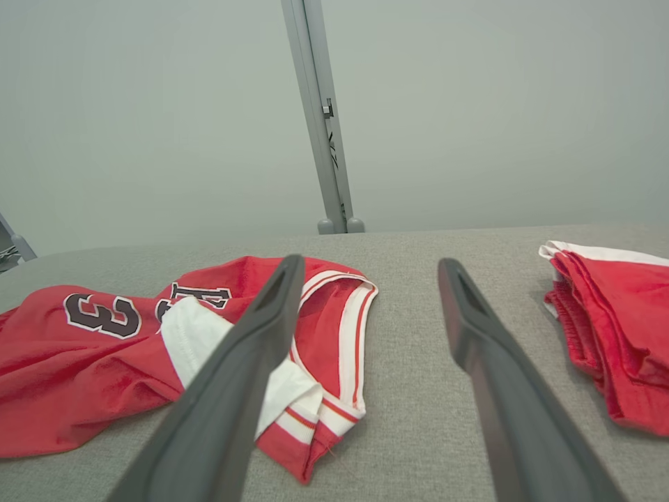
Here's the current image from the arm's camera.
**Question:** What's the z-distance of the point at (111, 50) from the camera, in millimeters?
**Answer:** 687 mm

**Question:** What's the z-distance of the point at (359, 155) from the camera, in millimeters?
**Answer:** 679 mm

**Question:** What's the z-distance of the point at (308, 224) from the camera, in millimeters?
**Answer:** 803 mm

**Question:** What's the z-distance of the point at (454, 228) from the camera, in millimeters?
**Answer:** 714 mm

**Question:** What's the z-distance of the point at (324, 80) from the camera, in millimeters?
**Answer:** 623 mm

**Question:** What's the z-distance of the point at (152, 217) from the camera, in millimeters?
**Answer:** 900 mm

